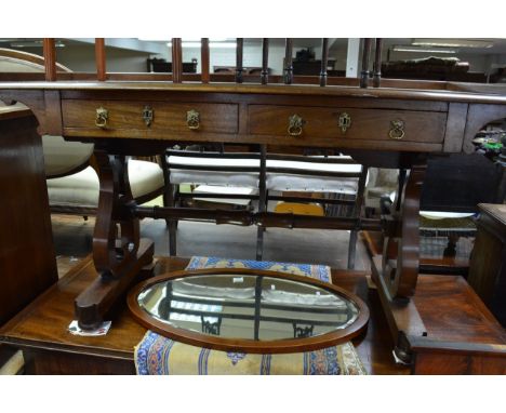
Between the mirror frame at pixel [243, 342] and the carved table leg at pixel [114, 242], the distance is 55 centimeters.
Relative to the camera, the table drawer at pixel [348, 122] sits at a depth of 188 centimeters.
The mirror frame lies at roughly 201 centimeters from the camera.
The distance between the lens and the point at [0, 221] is 215 centimeters.
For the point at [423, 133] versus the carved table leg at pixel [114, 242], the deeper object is the carved table leg at pixel [114, 242].
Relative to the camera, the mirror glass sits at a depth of 224 centimeters.
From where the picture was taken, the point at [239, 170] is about 318 centimeters away.
